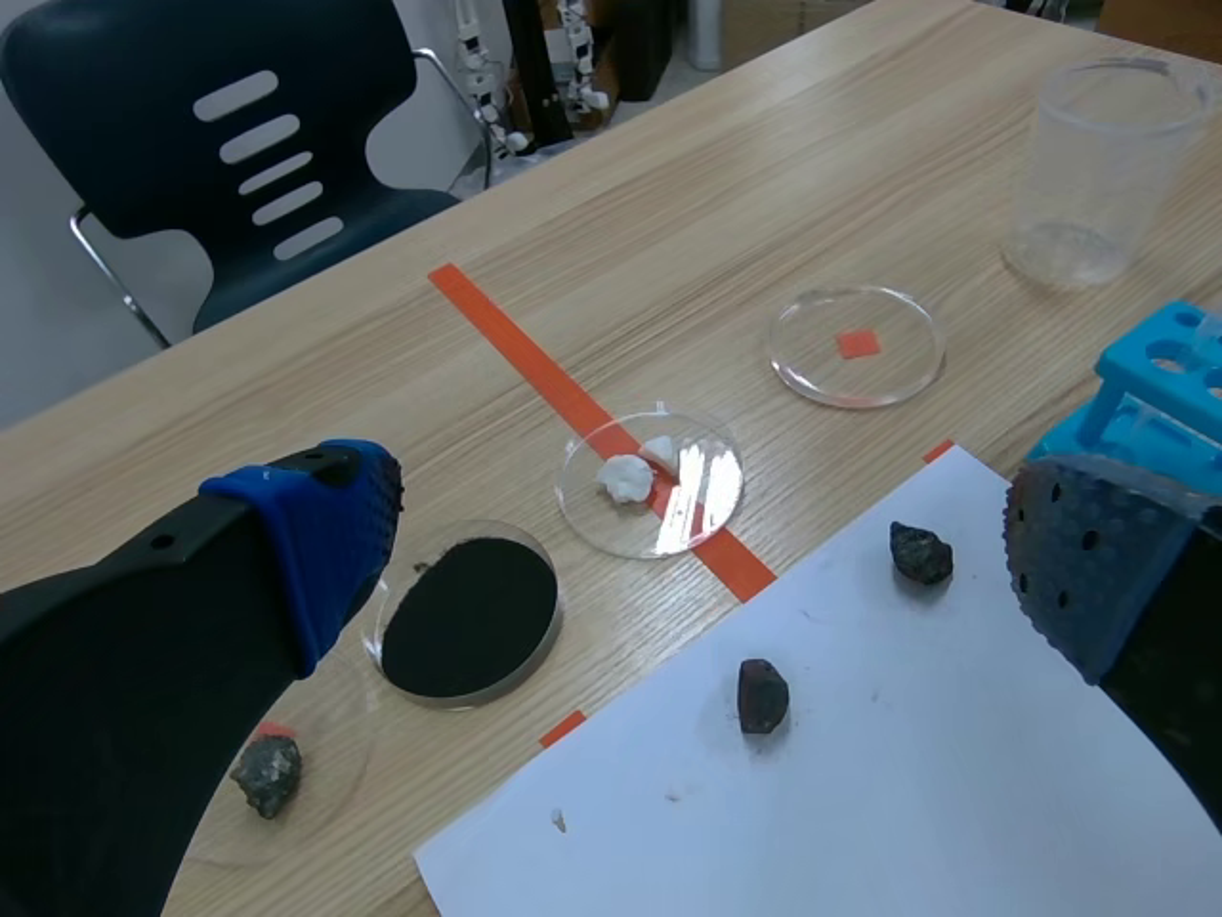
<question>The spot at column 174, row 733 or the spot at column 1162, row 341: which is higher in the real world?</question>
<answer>The spot at column 174, row 733 is higher.</answer>
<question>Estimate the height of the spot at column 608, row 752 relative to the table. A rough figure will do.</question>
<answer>Its height is 0 mm.</answer>
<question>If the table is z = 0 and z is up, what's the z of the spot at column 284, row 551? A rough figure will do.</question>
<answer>Its height is 215 mm.</answer>
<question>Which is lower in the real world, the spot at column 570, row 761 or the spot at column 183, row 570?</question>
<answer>The spot at column 570, row 761 is lower.</answer>
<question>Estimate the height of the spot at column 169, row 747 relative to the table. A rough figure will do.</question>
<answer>It's 217 mm up.</answer>
